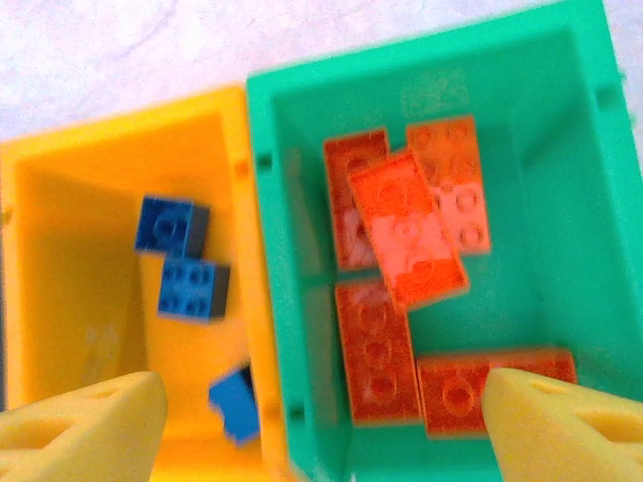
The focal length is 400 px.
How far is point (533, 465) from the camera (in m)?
0.073
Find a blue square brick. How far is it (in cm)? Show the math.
Pixel: (231, 394)
Edges: (227, 375), (240, 444)
Size in pixels = √((240 - 227)² + (444 - 375)²) = 70 px
Real size ≈ 3.3 cm
Depth = focal length × real size / size in pixels = 400 × 3.3 / 70 = 18.9 cm
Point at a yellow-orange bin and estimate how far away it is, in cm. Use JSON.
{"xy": [83, 325], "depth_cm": 19.4}
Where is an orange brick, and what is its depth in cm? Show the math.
Pixel: (376, 335)
Edges: (368, 282), (388, 424)
Size in pixels = √((388 - 368)² + (424 - 282)²) = 143 px
Real size ≈ 6.5 cm
Depth = focal length × real size / size in pixels = 400 × 6.5 / 143 = 18.2 cm
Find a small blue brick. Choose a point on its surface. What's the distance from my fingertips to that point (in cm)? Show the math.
Where the fingertips would meet: at (323, 391), depth ≈ 9.3 cm
Small blue brick: at (173, 226), depth ≈ 21.8 cm
Ahead = object depth - fingertip depth = 21.8 - 9.3 = 12.5 cm
Right of the fingertips ≈ -8.1 cm
Down from the fingertips ≈ -4.4 cm
Distance = √(ahead² + right² + down²) = √(12.5² + (-8.1)² + (-4.4)²) = 15.5 cm
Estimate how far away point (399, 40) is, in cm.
13.6
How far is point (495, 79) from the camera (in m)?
0.149
